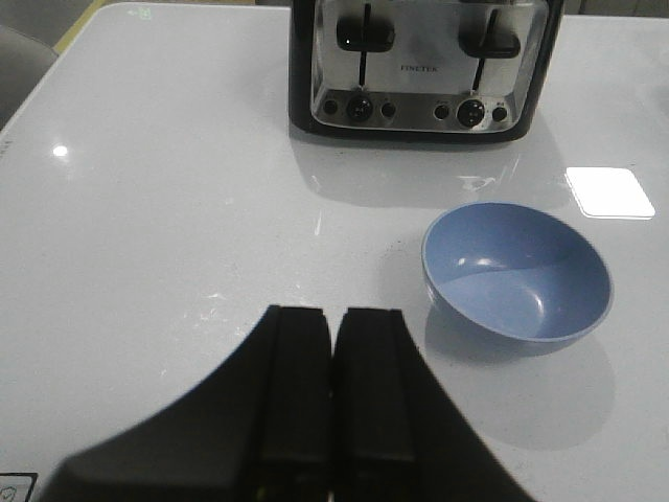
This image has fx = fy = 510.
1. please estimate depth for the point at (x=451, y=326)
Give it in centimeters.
about 40.2cm
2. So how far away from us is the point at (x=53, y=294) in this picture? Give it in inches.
about 16.1in
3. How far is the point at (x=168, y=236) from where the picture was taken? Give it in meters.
about 0.458m
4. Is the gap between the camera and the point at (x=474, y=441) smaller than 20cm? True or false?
true
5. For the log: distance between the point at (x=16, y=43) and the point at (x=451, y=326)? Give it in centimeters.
about 63.5cm
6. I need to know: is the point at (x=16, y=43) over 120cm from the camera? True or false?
false
